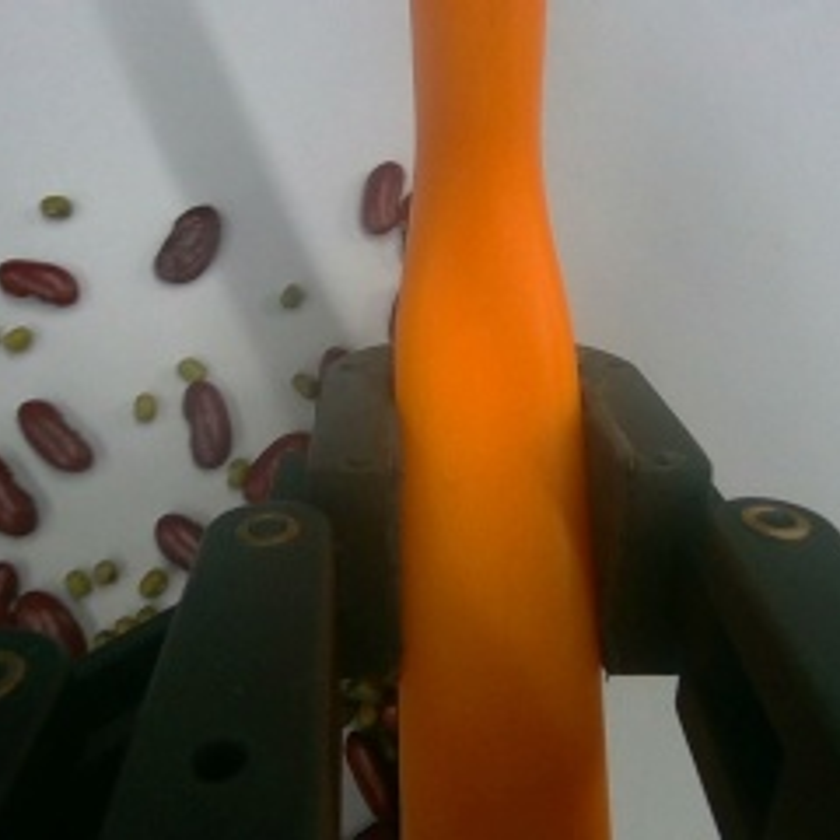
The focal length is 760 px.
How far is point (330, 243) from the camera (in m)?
0.156
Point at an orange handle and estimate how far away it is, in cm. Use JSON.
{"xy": [498, 673], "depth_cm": 7.4}
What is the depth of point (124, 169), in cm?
15.0
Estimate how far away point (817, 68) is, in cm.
19.1
